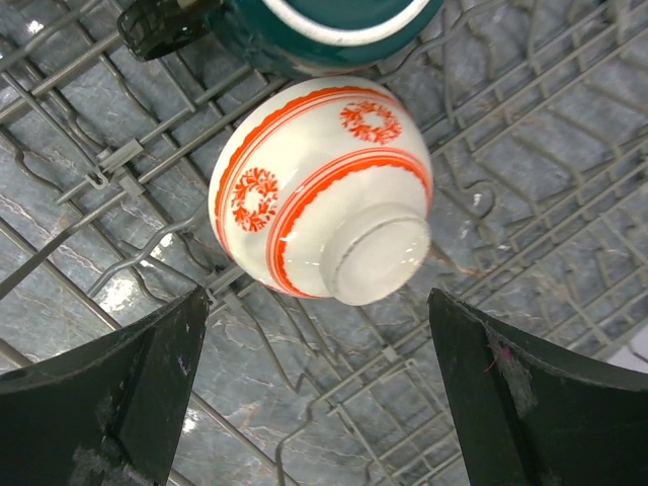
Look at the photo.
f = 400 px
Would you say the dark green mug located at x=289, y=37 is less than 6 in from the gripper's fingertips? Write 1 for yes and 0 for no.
1
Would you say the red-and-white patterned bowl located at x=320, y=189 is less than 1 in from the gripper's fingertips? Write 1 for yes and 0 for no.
0
